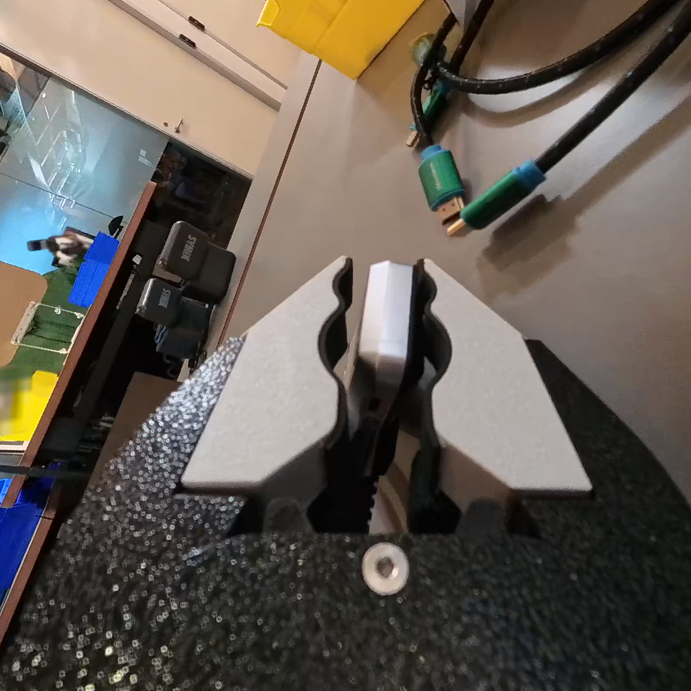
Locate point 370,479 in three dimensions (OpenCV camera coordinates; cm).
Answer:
(0.9, 4.1, 12.9)

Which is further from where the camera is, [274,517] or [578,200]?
[578,200]

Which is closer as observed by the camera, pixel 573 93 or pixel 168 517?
pixel 168 517

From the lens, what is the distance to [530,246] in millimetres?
141

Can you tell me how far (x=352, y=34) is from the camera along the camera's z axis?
0.32 metres

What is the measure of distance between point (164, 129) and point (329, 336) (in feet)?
14.32

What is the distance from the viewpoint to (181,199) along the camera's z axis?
3.80 m

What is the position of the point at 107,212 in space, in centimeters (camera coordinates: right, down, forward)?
(-204.4, -119.6, 347.6)

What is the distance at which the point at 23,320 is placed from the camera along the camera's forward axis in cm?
142.1

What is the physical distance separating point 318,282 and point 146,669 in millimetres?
87

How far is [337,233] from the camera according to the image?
0.970 ft

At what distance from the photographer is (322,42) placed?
335 mm

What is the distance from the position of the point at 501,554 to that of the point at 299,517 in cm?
2.9

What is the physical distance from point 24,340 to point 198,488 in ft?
5.74

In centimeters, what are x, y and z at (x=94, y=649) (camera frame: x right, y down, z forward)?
(-2.7, 3.3, 5.1)

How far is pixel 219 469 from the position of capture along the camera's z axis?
0.232ft

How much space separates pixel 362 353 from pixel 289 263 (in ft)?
0.92

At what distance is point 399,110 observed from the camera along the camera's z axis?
27.1 cm

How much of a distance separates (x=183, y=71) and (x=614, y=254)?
4.79 metres

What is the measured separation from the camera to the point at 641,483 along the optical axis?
0.204 ft
